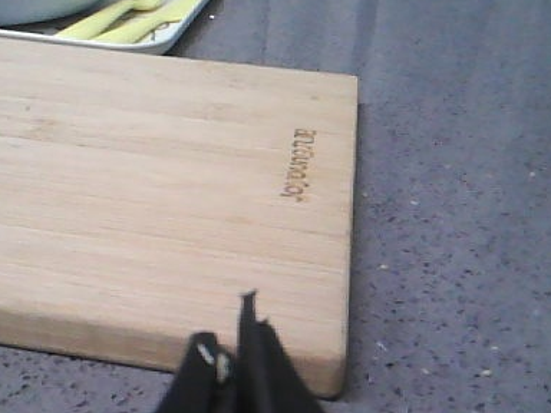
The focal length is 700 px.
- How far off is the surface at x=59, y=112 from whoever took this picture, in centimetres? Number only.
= 33.6
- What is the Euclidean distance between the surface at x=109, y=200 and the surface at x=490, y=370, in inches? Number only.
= 5.8
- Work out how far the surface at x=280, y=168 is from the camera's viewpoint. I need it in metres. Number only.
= 0.306
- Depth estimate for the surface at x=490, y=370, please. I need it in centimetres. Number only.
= 23.3
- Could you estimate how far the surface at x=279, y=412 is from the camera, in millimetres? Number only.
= 86
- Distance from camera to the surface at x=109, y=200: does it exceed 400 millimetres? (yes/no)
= no
